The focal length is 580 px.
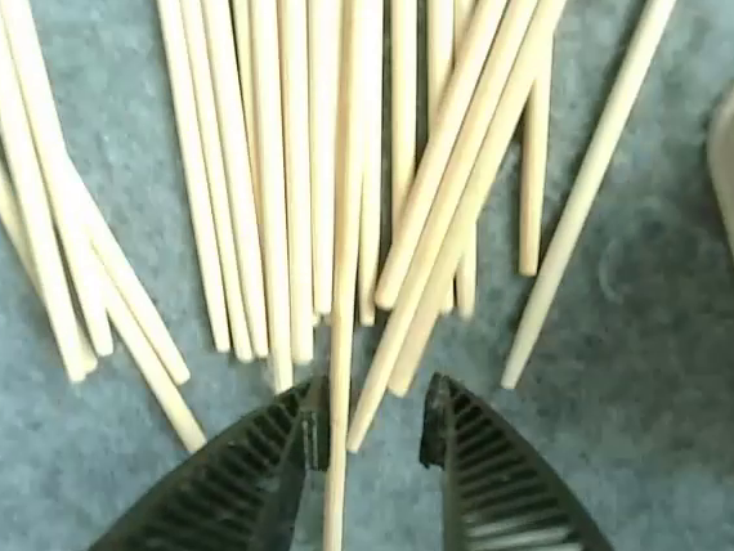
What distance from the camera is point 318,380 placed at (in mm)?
125

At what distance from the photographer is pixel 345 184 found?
5.61 inches

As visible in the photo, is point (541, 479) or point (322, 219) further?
point (322, 219)

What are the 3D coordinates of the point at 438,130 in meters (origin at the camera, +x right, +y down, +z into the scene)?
(0.017, -0.035, 0.140)

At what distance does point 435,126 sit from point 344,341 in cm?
5.9

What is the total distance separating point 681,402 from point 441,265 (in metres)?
0.083

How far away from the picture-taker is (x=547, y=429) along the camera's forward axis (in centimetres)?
16.7

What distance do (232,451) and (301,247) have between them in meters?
0.058

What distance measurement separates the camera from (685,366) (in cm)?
16.3

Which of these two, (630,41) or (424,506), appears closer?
(630,41)

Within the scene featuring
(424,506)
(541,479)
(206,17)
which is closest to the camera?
(541,479)

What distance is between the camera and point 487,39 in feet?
0.438

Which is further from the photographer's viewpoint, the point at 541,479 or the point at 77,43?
the point at 77,43

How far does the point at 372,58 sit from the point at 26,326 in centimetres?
11.4

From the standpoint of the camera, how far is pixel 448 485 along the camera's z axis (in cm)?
9.2

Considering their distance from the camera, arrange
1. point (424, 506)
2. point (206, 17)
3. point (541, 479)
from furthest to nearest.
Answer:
point (424, 506) > point (206, 17) > point (541, 479)

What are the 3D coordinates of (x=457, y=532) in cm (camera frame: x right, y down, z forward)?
(1.3, 3.7, 8.3)

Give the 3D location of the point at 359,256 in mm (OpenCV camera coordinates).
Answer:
(-2, -5, 150)

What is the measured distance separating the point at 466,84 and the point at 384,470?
10.8 centimetres

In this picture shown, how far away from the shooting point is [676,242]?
0.154 meters

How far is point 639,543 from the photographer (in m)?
0.177

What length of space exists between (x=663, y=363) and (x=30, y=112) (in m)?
0.173

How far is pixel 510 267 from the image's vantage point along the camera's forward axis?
15.4 cm
